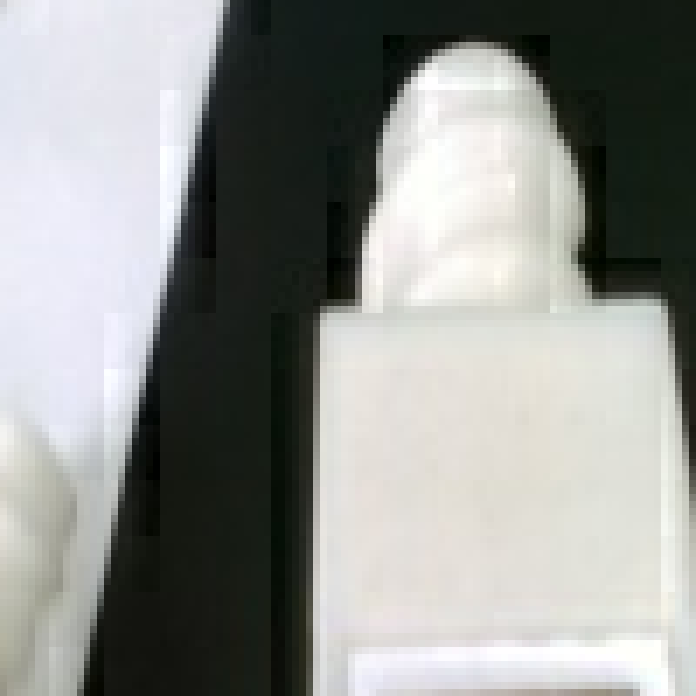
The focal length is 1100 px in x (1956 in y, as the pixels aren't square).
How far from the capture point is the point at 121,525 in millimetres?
216

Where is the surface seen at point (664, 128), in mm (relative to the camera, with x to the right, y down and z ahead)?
(78, -31, 265)

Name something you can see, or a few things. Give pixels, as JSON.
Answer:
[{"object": "white leg", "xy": [532, 497]}]

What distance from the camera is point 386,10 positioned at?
277 mm

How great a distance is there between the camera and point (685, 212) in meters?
0.255

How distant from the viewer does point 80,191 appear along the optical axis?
0.248 m

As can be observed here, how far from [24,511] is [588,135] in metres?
0.141

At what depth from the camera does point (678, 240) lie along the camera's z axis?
252 mm

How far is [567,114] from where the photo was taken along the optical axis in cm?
26.6

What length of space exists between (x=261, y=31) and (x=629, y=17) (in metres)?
0.095

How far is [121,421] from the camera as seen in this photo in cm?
22.5

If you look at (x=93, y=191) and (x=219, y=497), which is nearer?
(x=219, y=497)

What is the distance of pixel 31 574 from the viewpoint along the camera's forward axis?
18.9 centimetres

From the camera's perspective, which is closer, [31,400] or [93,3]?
[31,400]

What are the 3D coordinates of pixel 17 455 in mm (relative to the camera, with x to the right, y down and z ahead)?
(-56, 10, 193)

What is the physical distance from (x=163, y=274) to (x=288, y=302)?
0.027m

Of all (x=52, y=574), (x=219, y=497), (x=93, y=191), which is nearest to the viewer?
(x=52, y=574)

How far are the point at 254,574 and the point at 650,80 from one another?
0.128m
